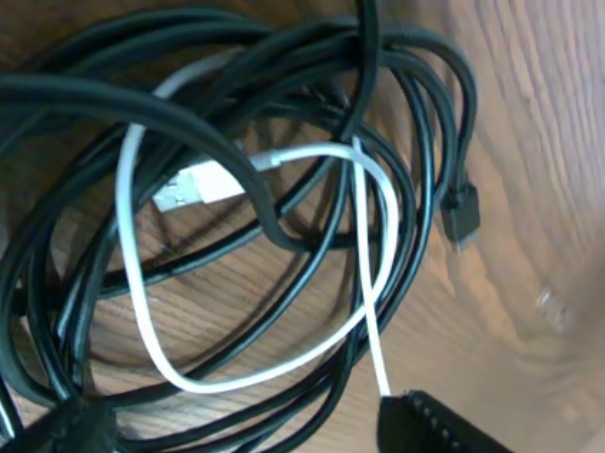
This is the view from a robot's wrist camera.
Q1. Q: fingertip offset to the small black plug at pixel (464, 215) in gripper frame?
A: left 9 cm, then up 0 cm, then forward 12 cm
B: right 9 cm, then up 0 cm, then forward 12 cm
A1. B

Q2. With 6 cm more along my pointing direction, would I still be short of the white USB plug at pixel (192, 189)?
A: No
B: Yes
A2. A

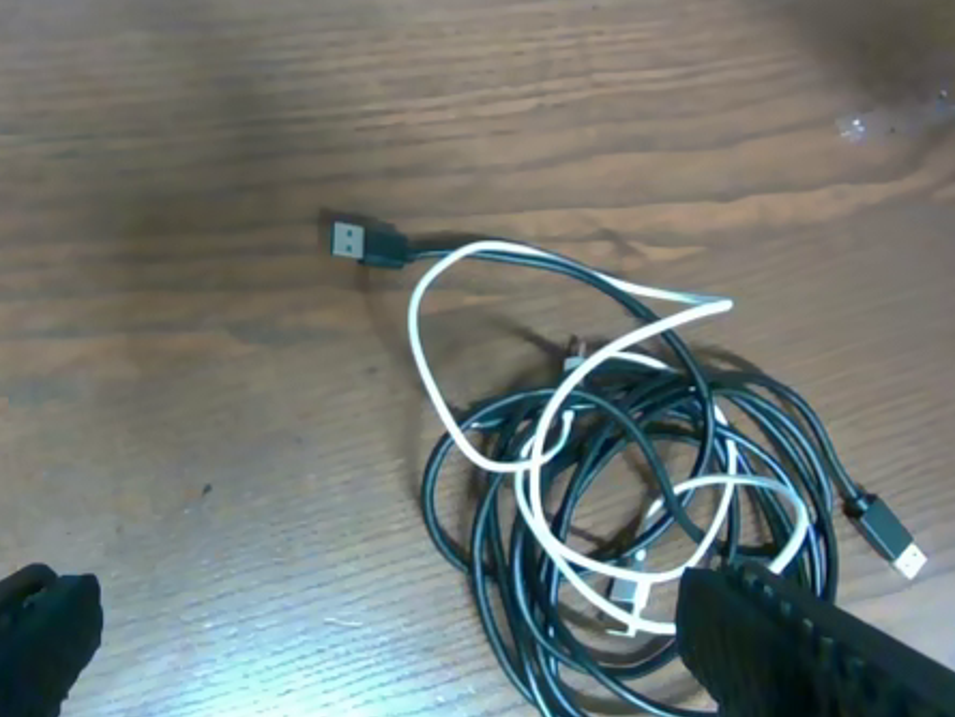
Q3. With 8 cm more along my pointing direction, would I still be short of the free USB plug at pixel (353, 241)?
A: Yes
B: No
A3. A

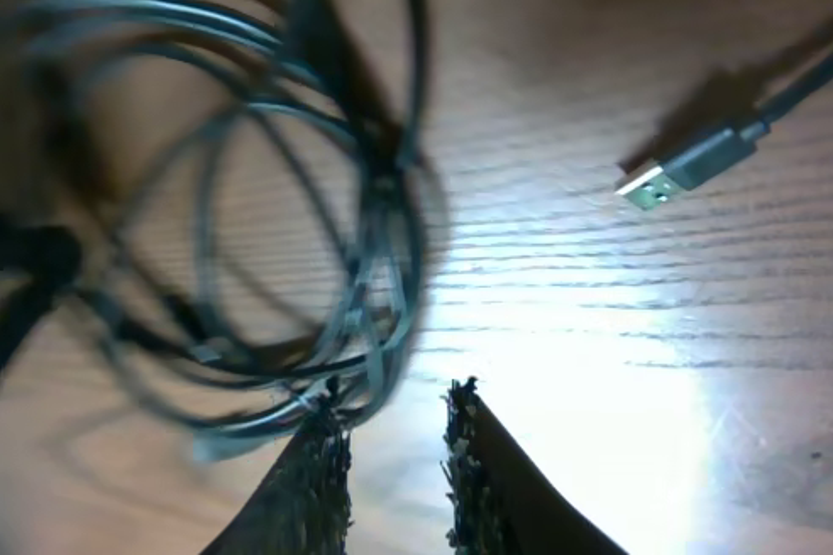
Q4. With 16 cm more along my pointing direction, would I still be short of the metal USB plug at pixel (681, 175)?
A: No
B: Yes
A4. A

